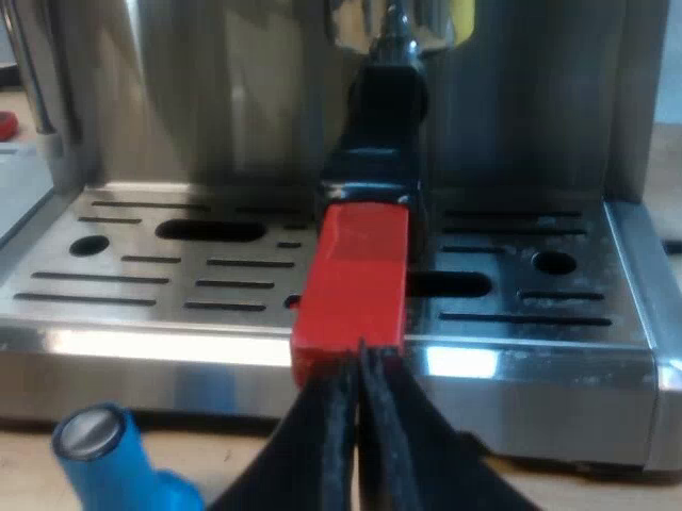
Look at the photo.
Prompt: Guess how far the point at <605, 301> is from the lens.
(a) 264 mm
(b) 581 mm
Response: a

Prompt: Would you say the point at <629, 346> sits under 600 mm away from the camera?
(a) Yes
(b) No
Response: a

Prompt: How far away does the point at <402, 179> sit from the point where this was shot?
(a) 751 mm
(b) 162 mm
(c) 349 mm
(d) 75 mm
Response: b

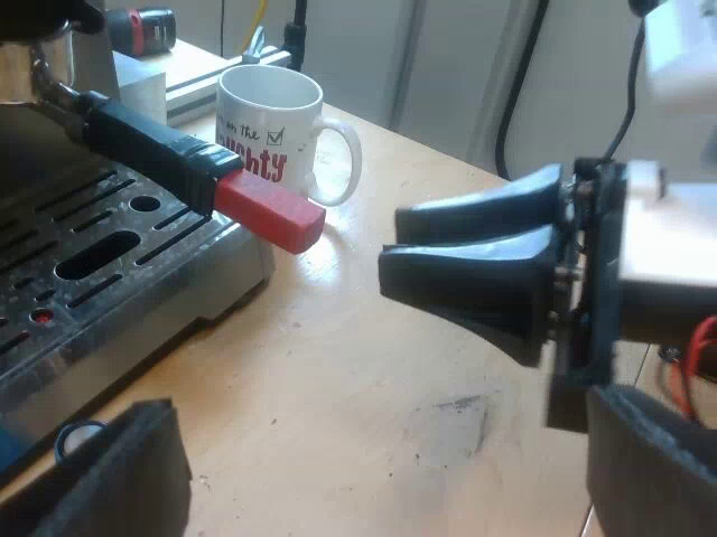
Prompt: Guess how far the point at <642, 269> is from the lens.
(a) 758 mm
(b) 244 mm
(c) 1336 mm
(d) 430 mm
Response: b

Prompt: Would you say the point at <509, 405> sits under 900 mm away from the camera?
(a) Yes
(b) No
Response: a

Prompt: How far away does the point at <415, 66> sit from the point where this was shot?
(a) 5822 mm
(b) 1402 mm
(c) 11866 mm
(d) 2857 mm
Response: b

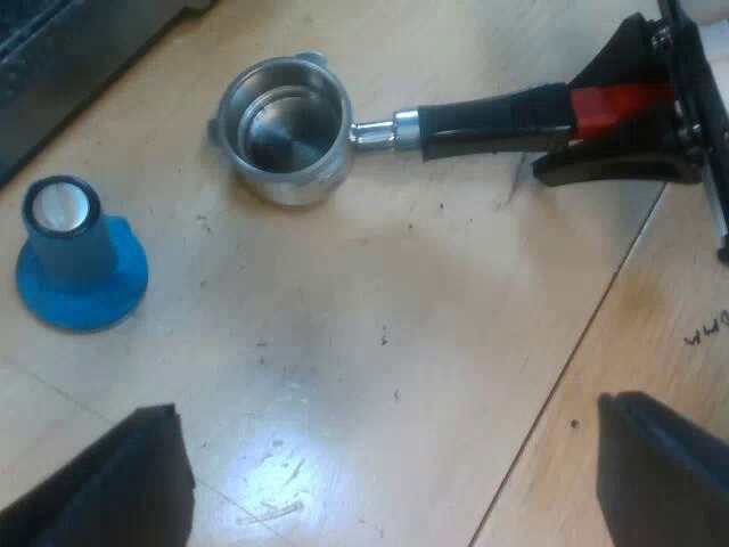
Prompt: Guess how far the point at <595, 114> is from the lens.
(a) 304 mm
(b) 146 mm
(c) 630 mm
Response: a

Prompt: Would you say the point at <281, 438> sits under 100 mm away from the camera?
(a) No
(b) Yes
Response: a

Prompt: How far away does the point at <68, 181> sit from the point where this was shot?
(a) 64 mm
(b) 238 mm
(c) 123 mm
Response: b

